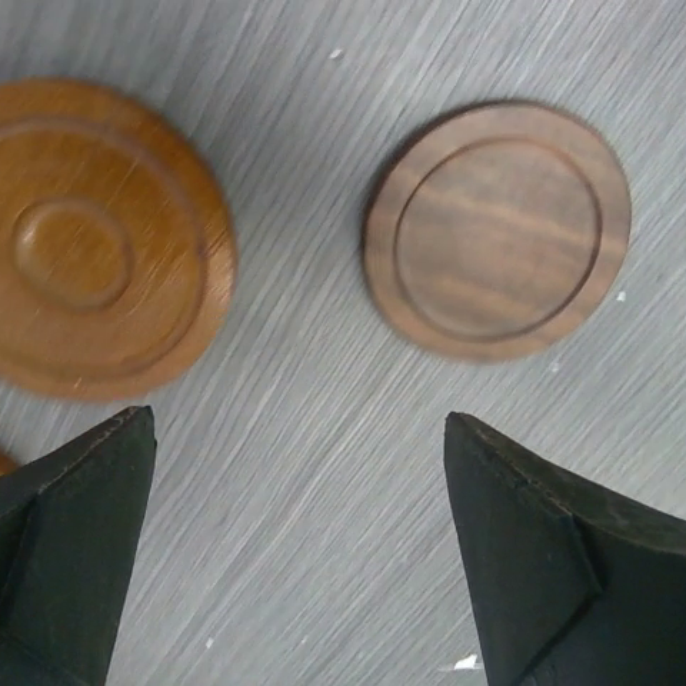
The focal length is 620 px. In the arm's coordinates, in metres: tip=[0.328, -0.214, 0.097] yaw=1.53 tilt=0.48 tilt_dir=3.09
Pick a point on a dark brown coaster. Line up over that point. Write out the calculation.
Dark brown coaster: pixel (498, 229)
Where the gripper would land: (298, 312)
Gap right in the image ≈ 0.067 m
Gap up in the image ≈ 0.031 m
Image right, in the arm's axes = (cos(yaw), sin(yaw)) = (cos(1.53), sin(1.53)) = (0.041, 0.999)
Image up, in the arm's axes = (-sin(yaw), cos(yaw)) = (-0.999, 0.041)
Move = gap right × image right + gap up × image up = 0.067 × (0.041, 0.999) + 0.031 × (-0.999, 0.041) = (-0.028, 0.068) m
Target = tip + move = (0.328, -0.214) + (-0.028, 0.068) = (0.300, -0.146) m
Length of the move = √((-0.028)² + 0.068²) = 0.074 m
Lined up already (within 0.02 m)? 0.074 ≥ 0.02, so no
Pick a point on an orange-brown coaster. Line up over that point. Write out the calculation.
Orange-brown coaster: pixel (66, 236)
Where the gripper would land: (298, 312)
Gap right in the image ≈ -0.076 m
Gap up in the image ≈ 0.030 m
Image right, in the arm's axes = (cos(yaw), sin(yaw)) = (cos(1.53), sin(1.53)) = (0.041, 0.999)
Image up, in the arm's axes = (-sin(yaw), cos(yaw)) = (-0.999, 0.041)
Move = gap right × image right + gap up × image up = -0.076 × (0.041, 0.999) + 0.030 × (-0.999, 0.041) = (-0.033, -0.075) m
Target = tip + move = (0.328, -0.214) + (-0.033, -0.075) = (0.295, -0.289) m
Length of the move = √((-0.033)² + (-0.075)²) = 0.082 m
Lined up already (within 0.02 m)? 0.082 ≥ 0.02, so no
